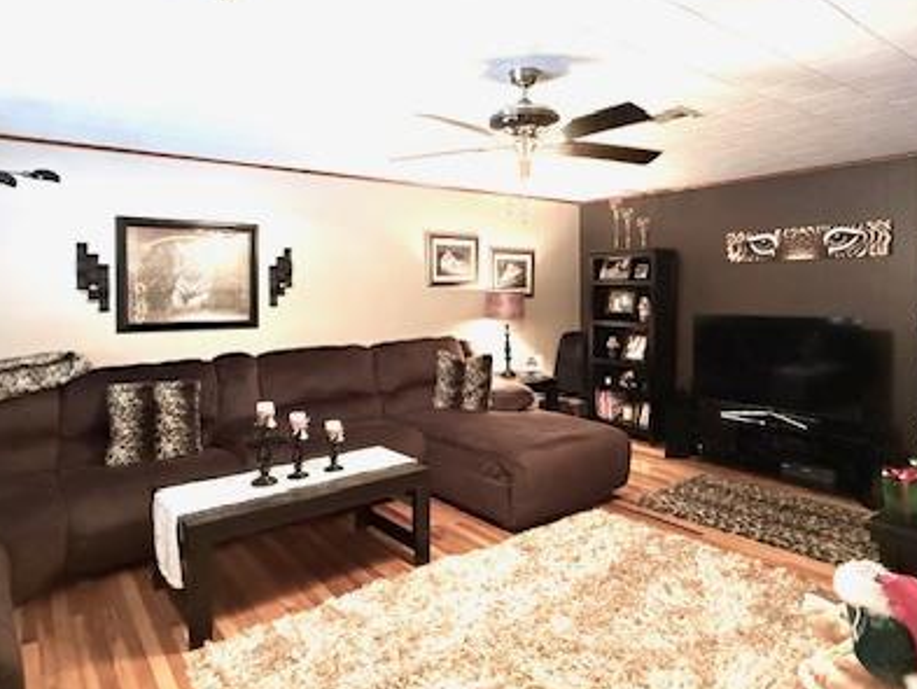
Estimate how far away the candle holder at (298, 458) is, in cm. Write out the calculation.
Edges: (301, 431), (298, 480)
True size ≈ 23.8 cm
Size in pixels = sqrt((301 - 298)^2 + (480 - 431)^2) = 49 px
Focal length ≈ 570 px
Distance from the camera = focal length * true size / size in pixels = 570 * 23.8 / 49 = 276.9 cm
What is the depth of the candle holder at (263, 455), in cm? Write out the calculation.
Edges: (263, 424), (263, 488)
True size ≈ 30.1 cm
Size in pixels = 488 - 424 = 64 px
Distance from the camera = focal length * true size / size in pixels = 570 * 30.1 / 64 = 268.1 cm
